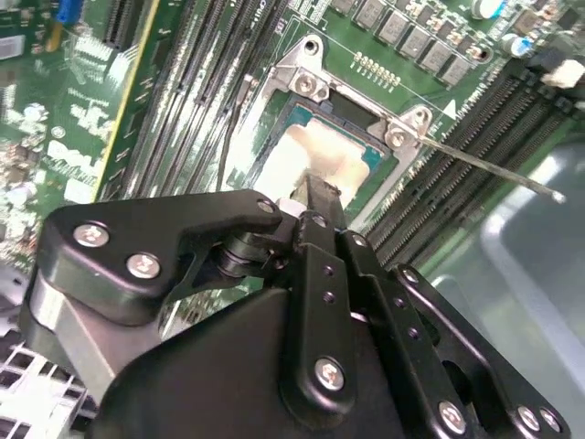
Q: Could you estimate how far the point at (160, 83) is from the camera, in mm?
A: About 151 mm
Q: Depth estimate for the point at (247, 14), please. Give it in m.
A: About 0.138 m
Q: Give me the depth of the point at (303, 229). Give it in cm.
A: About 11.2 cm
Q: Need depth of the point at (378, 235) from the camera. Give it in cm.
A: About 19.2 cm
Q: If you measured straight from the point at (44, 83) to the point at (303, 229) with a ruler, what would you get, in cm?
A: About 13.3 cm
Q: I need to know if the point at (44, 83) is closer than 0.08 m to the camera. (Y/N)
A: N
